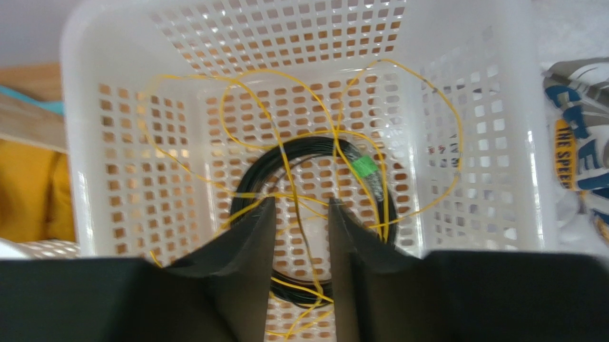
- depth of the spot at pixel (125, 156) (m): 0.21
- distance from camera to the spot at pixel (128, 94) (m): 0.21
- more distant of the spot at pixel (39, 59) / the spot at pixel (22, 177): spot at pixel (39, 59)
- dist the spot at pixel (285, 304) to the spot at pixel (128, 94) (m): 0.21
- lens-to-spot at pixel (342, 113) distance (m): 0.27
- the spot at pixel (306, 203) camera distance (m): 0.27
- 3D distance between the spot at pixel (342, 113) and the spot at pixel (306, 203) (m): 0.08
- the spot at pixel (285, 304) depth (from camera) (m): 0.27
